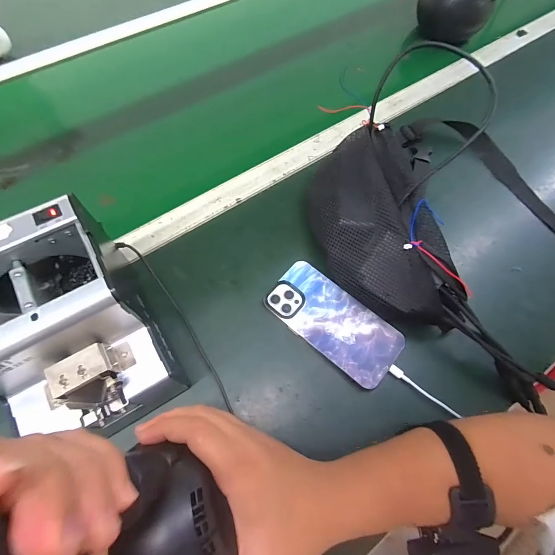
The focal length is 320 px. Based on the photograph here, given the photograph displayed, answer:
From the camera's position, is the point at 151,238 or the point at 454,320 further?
the point at 151,238

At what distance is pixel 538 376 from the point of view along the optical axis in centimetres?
34.0

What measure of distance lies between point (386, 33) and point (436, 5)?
9.0 centimetres

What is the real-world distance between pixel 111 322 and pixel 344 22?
717mm

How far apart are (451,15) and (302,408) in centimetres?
71.6

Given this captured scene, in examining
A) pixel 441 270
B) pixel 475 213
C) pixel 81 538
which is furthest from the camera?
pixel 475 213

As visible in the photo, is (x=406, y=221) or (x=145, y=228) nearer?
(x=406, y=221)

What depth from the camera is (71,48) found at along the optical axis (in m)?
0.606

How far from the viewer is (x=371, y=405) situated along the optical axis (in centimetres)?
35.3

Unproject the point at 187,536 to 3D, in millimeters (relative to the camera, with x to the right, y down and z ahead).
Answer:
(-57, 164, 206)

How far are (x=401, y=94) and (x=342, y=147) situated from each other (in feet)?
0.701

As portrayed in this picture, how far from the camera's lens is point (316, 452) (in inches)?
13.16

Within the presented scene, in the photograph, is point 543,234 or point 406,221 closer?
point 406,221

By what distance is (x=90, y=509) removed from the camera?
11.8 centimetres

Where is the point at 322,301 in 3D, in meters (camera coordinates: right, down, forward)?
(0.053, 0.029, 0.389)

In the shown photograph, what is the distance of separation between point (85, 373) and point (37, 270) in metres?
0.121

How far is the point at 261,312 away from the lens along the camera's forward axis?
0.384m

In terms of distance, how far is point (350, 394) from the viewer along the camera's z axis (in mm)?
358

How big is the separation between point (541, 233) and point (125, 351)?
543 millimetres

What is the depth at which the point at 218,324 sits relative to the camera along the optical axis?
37.7cm

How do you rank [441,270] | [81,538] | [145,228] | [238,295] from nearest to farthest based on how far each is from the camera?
[81,538]
[441,270]
[238,295]
[145,228]

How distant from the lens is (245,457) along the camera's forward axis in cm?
22.6

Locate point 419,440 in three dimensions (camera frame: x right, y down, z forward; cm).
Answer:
(12.5, 14.3, 28.4)
